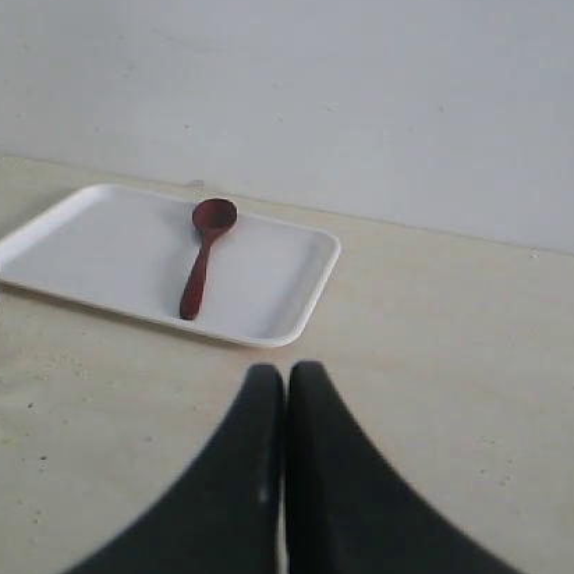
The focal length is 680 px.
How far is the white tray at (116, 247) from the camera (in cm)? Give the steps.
Real size ≈ 26.3 cm
Edge pixels: (22, 227), (319, 296)
Size in pixels = √((319 - 22)² + (296 - 227)²) = 305 px
Distance from the camera = focal length · real size / size in pixels = 680 · 26.3 / 305 = 58.6 cm
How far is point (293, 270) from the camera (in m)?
0.593
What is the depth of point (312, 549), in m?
0.072
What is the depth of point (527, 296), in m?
0.598
